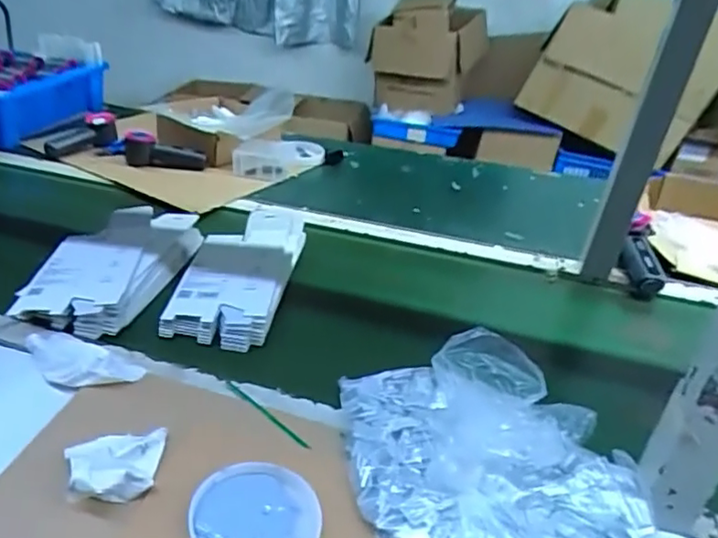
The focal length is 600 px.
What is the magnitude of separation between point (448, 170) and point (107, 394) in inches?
32.66

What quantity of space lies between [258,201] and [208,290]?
1.126 feet

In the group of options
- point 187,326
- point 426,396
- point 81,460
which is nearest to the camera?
point 81,460

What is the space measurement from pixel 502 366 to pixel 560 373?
350 millimetres

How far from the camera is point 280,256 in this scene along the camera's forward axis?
0.83 meters

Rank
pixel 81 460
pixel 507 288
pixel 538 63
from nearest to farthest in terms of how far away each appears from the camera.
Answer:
pixel 81 460 → pixel 507 288 → pixel 538 63

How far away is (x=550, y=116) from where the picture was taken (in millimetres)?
2619

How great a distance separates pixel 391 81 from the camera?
2.58 m

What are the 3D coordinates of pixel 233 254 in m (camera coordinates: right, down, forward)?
(-0.178, -0.021, 0.836)

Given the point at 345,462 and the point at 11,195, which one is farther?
the point at 11,195

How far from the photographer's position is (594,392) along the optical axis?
76.6cm

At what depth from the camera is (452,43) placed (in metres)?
2.40

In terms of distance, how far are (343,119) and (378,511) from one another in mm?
2539

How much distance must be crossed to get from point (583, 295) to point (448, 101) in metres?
1.89

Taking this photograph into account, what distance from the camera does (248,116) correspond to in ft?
3.75

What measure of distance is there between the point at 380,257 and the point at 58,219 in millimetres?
513

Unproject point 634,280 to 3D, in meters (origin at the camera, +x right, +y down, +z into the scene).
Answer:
(0.380, 0.018, 0.901)

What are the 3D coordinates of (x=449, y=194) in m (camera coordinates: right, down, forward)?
(0.158, -0.134, 1.120)

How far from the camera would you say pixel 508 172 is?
1.25 metres

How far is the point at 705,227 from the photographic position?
42.96 inches

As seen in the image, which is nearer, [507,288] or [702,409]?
[702,409]

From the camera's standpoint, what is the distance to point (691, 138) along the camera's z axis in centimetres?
254.0

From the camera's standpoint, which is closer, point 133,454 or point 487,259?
point 133,454
